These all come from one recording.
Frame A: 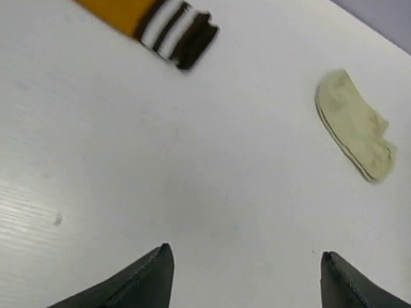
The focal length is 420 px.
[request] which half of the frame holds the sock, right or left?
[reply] right
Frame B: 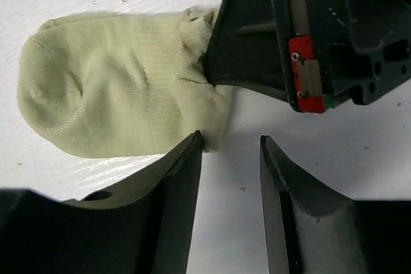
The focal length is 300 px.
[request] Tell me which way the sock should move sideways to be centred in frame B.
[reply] right
